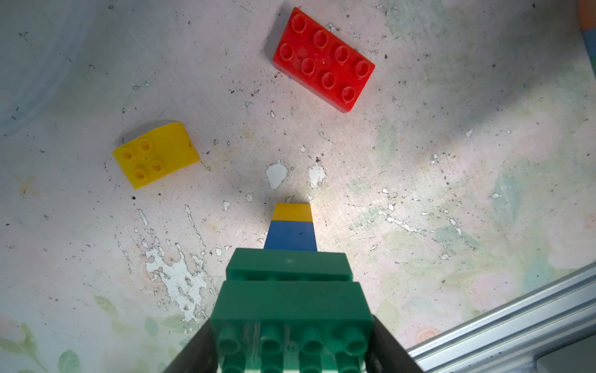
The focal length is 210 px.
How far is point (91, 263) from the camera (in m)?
0.215
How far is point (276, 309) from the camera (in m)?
0.067
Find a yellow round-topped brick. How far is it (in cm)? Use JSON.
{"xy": [155, 154], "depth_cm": 16.1}
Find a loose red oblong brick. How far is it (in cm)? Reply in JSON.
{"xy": [323, 60], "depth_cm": 14.1}
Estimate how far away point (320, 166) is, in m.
0.180
